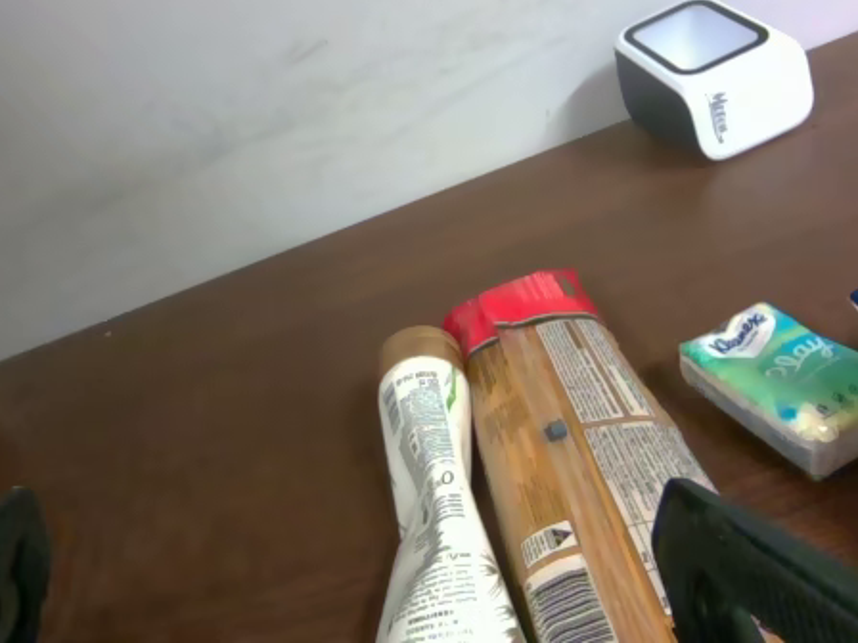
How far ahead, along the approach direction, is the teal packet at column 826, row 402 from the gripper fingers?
Approximately 126 mm.
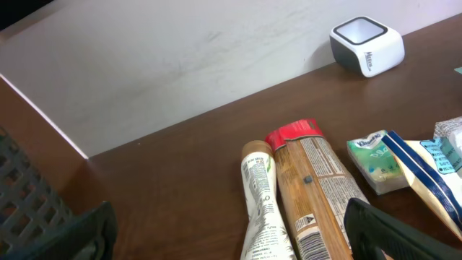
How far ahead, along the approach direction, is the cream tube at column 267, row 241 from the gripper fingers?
Approximately 81 mm.
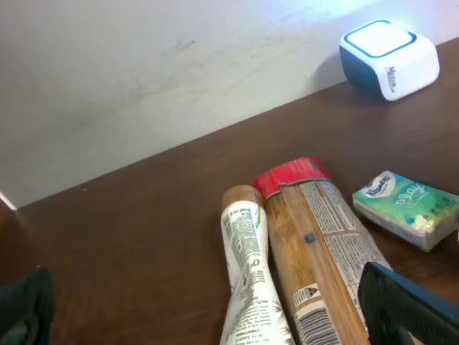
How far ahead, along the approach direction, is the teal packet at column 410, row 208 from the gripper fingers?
Approximately 147 mm.
